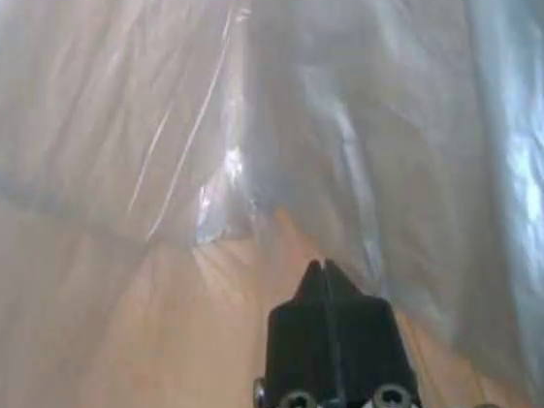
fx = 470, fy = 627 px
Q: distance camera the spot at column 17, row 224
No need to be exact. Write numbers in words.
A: three hundred forty-eight millimetres
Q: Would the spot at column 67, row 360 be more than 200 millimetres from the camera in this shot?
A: yes
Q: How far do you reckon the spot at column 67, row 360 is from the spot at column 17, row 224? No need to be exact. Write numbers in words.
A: eighty-three millimetres
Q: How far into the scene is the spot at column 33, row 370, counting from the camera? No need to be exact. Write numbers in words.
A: three hundred thirty-one millimetres
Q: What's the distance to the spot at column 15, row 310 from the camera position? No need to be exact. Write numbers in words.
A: three hundred thirty-five millimetres
